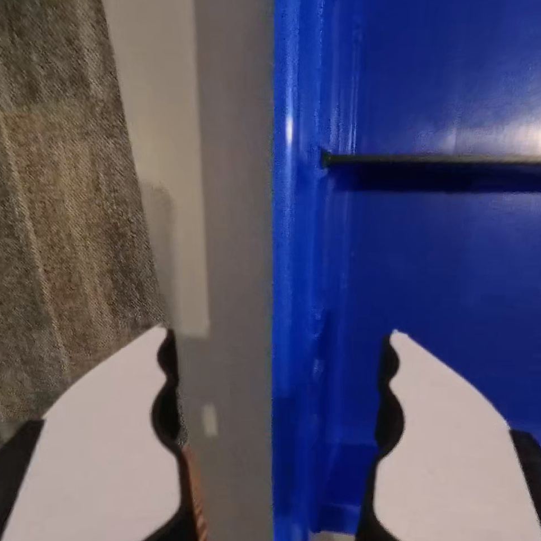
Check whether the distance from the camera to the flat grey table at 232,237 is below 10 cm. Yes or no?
No.
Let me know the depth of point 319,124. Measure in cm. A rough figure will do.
13 cm.
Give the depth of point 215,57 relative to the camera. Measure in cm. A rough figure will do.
20 cm.
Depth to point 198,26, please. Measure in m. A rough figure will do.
0.20 m.
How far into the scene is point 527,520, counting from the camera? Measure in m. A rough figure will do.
0.06 m.
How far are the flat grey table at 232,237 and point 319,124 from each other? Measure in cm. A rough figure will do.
9 cm.
